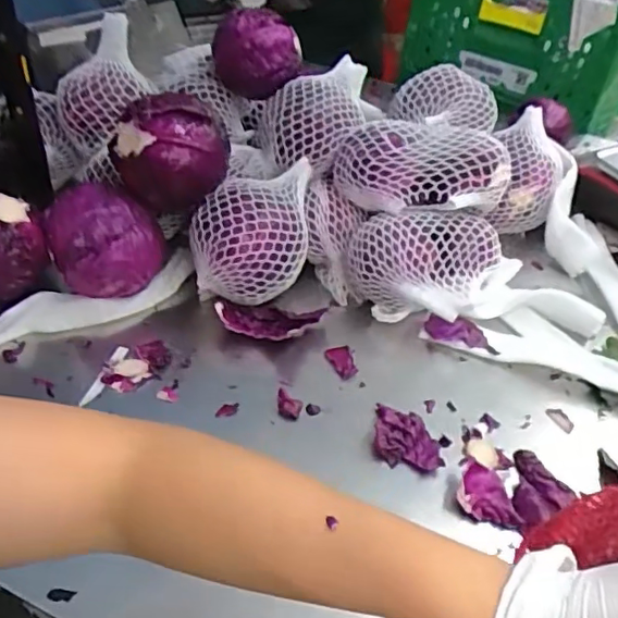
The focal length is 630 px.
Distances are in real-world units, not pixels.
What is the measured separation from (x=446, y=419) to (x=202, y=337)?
0.30 metres

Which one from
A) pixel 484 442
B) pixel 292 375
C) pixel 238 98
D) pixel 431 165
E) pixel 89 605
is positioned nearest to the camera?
pixel 89 605

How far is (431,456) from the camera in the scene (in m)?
0.61

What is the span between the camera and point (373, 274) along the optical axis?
760mm

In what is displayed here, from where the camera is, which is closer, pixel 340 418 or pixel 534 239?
pixel 340 418

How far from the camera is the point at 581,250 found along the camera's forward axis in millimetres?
890

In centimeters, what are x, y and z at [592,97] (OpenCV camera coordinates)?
(61.9, -46.2, 137.5)

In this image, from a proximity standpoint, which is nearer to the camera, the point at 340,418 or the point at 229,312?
the point at 340,418

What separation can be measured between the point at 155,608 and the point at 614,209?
84.0cm

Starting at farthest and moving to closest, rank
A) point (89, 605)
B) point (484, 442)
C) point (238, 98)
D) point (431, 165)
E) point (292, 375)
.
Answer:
point (238, 98) > point (431, 165) > point (292, 375) > point (484, 442) > point (89, 605)

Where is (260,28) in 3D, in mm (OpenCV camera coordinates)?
(-64, -369, 829)

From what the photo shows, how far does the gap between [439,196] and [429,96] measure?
208mm

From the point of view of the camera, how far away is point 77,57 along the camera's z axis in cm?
108.6

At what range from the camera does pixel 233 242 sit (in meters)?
0.71

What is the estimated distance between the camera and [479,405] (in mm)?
674

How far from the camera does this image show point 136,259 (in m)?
0.71

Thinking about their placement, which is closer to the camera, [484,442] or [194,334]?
[484,442]

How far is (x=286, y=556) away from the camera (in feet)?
1.01

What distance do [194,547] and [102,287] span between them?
1.455 feet

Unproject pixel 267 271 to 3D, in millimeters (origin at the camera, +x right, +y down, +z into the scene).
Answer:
(-48, -43, 723)

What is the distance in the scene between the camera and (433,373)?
0.72 m

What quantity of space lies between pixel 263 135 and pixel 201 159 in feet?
0.56

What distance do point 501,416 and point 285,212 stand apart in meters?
0.33
